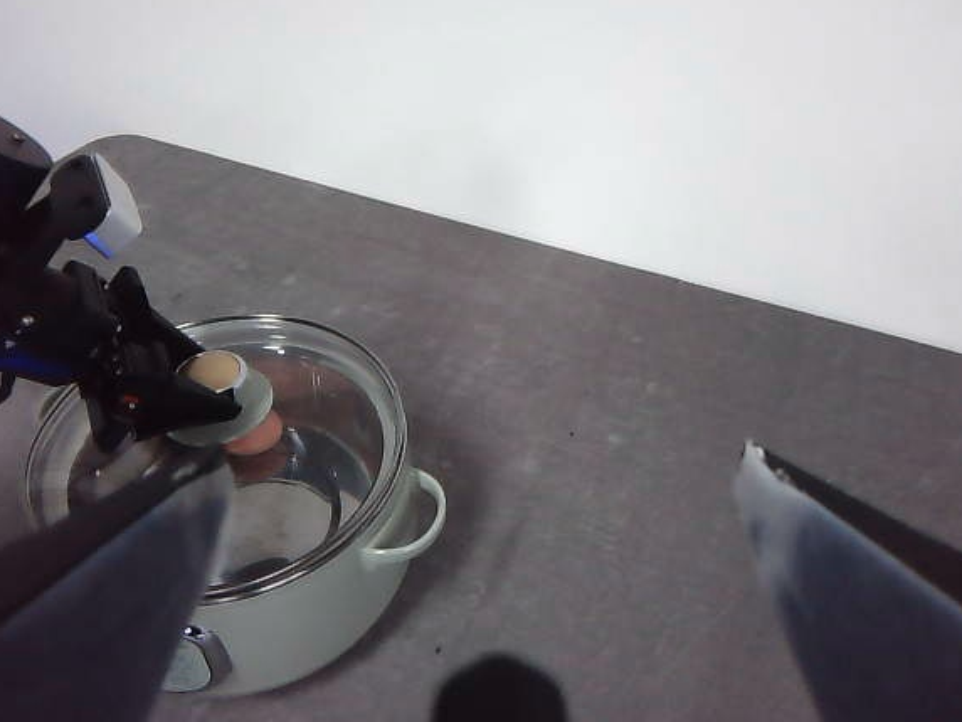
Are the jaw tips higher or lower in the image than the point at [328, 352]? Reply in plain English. In the image, the jaw tips appear lower than the point at [328, 352].
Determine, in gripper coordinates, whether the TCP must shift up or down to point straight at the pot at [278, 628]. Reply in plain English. In the tool frame, the vertical direction toward the pot at [278, 628] is down.
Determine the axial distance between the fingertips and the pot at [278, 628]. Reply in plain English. The forward distance from the fingertips along the gripper's pointing direction to the pot at [278, 628] is 0.238 meters.
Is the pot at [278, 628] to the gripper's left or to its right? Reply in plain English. The side of the gripper that the pot at [278, 628] is on is the left.
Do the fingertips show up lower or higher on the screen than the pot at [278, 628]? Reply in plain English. The fingertips are higher in the photo.
